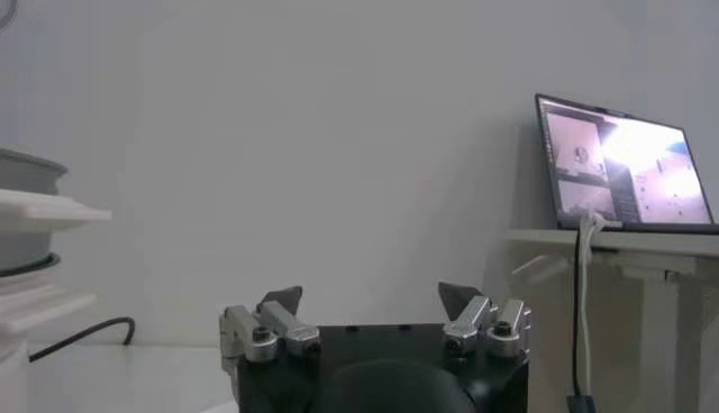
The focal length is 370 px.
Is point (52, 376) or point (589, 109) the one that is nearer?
point (52, 376)

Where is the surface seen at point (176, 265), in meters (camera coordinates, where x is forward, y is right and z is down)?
(0.536, -0.270, 0.076)

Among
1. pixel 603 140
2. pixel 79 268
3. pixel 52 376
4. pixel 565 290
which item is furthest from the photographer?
pixel 603 140

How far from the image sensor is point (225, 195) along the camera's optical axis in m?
0.552

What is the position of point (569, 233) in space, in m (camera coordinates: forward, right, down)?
(0.487, 0.274, 0.027)

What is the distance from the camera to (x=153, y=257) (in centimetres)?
52.9

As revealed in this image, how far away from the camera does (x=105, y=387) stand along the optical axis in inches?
15.43

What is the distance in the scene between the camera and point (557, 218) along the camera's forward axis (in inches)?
22.68

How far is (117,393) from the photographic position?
0.384m

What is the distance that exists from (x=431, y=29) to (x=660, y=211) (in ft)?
1.673

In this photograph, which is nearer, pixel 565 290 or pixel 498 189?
pixel 565 290

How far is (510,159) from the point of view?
2.201ft

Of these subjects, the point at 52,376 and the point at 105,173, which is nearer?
the point at 52,376

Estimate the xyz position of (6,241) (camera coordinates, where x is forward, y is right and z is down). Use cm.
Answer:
(22.7, -22.0, 1.8)

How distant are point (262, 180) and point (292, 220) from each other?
0.252ft

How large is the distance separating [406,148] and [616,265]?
359 millimetres

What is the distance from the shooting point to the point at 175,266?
1.757 ft

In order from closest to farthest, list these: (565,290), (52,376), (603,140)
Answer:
(52,376) < (565,290) < (603,140)

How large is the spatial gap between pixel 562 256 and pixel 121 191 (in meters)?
0.639

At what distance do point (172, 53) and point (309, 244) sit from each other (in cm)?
34.5

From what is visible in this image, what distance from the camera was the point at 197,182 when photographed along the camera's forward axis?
543 mm

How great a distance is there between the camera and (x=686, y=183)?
0.685m

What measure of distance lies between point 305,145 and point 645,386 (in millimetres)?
585
